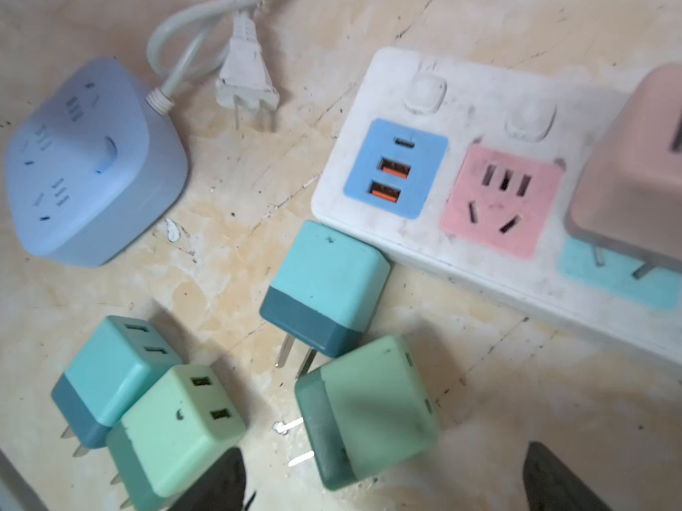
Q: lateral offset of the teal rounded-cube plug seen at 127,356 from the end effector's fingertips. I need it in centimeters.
Left by 12 centimeters.
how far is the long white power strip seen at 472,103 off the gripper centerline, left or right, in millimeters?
Right by 36 millimeters.
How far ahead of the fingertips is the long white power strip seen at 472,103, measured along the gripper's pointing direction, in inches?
~3 inches.
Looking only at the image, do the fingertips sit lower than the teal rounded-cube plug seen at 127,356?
Yes.
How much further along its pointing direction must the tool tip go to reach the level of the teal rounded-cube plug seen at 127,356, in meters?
~0.06 meters.
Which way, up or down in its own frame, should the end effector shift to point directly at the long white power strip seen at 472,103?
Up.
